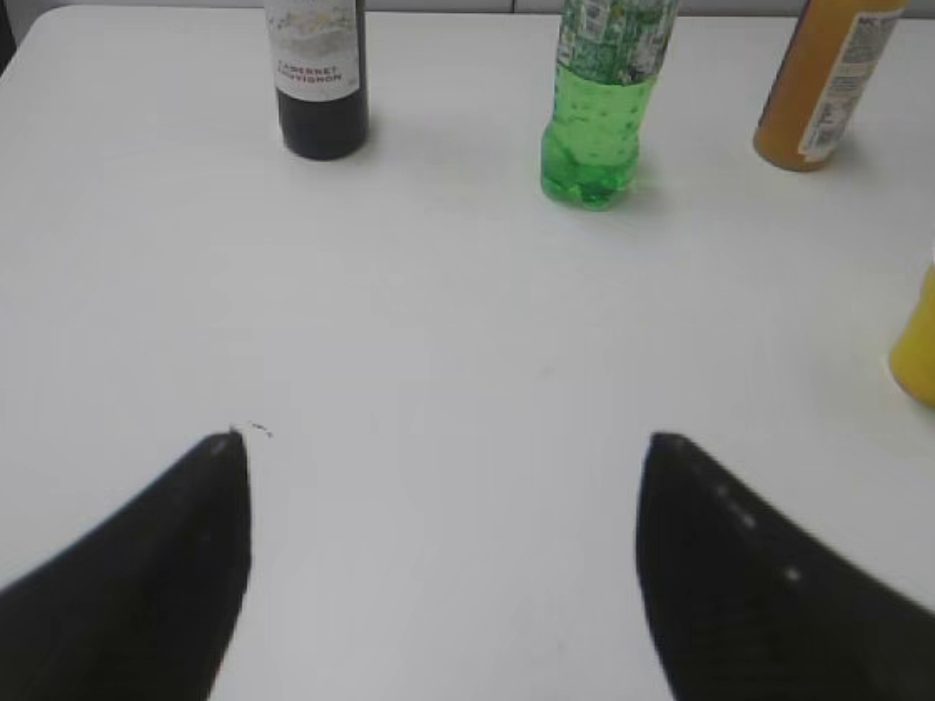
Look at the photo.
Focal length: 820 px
<question>how far in front of the tool tip is the paper cup seen at (932,341), along the approach</question>
<answer>The approach depth from the fingertips to the paper cup seen at (932,341) is about 26.4 cm.</answer>
<question>Please tell me how far I should go up or down in the gripper's frame to center on the green bottle seen at (613,59).</question>
<answer>The end-effector-frame vertical offset from the gripper line to the green bottle seen at (613,59) comes out to 2.8 cm up.</answer>
<question>Is the paper cup seen at (932,341) left or right of the gripper, and by how much?</question>
<answer>Lining my fingers up with the paper cup seen at (932,341) takes a sideways move of 24.0 cm right.</answer>
